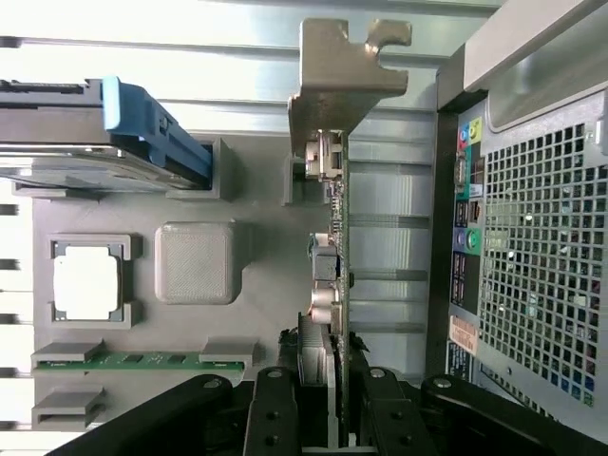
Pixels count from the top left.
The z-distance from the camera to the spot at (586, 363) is 14.2 centimeters.
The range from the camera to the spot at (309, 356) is 12.0 centimeters.
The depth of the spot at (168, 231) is 12.9 centimeters.
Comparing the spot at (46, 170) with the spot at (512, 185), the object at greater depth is the spot at (512, 185).
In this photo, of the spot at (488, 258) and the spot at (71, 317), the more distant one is the spot at (71, 317).
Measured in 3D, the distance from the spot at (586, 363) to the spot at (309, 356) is 11.0 centimeters.
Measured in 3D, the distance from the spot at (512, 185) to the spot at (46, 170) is 22.3 centimeters.
